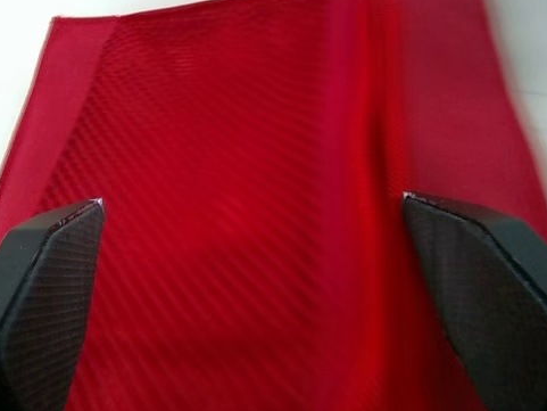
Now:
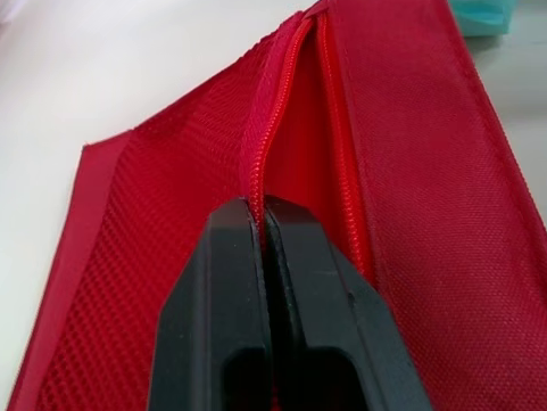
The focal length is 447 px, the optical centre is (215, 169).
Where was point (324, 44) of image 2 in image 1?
moved
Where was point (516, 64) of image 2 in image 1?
out of view
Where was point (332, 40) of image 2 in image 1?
moved
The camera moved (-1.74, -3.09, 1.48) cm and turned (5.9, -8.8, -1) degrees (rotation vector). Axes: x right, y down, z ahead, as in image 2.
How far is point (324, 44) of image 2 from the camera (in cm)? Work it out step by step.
Match in image 1: it moved, so can't triangulate
Estimated depth ≈ 12.3 cm
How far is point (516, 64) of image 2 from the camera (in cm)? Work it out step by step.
Match in image 1: out of view, so can't triangulate
Estimated depth ≈ 15.6 cm
